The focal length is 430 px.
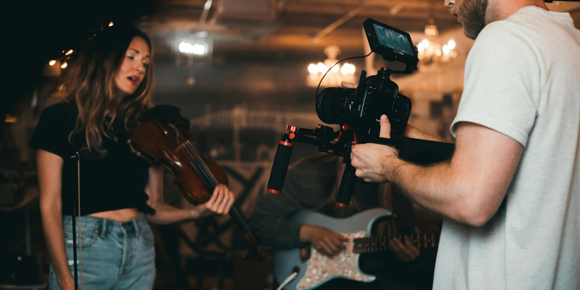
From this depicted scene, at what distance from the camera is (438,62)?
423 centimetres

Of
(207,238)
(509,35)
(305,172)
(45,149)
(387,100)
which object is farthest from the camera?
(207,238)

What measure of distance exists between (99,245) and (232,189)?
8.65 feet

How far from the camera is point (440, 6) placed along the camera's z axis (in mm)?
4590

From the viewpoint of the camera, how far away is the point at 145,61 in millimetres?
1748

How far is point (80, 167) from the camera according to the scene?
151 cm

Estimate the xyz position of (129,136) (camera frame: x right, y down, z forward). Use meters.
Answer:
(-0.61, -0.03, 1.65)

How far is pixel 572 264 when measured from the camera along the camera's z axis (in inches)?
33.7

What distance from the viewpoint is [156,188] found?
1.80 metres

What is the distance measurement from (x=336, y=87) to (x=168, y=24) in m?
3.76

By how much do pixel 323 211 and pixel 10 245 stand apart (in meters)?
2.09

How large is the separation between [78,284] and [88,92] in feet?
2.27

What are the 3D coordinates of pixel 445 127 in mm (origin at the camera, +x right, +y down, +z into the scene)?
(1619, -181, 4512)

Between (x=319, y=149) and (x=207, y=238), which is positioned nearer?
(x=319, y=149)

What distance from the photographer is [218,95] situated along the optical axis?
468 centimetres

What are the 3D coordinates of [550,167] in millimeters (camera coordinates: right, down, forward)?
(481, 42, 800)

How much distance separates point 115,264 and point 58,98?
5.64ft

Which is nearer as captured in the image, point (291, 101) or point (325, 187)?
point (325, 187)

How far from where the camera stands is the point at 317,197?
8.48ft

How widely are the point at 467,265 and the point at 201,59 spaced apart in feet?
13.6

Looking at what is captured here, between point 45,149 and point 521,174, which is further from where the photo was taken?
point 45,149

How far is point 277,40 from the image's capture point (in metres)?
4.83

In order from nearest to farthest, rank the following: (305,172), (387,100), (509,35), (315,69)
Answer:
(509,35) < (387,100) < (305,172) < (315,69)
